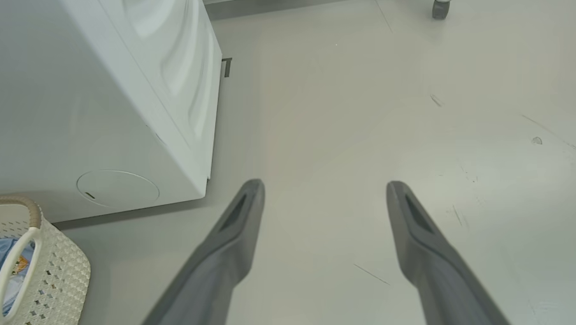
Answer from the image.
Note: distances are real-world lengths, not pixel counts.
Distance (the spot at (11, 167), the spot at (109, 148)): 5 inches.
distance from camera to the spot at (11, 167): 17 inches.
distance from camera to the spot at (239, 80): 31 inches.
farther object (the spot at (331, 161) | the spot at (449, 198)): The spot at (331, 161).
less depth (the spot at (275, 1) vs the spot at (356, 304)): The spot at (356, 304).
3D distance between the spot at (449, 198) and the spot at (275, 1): 33 inches.
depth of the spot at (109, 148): 17 inches.
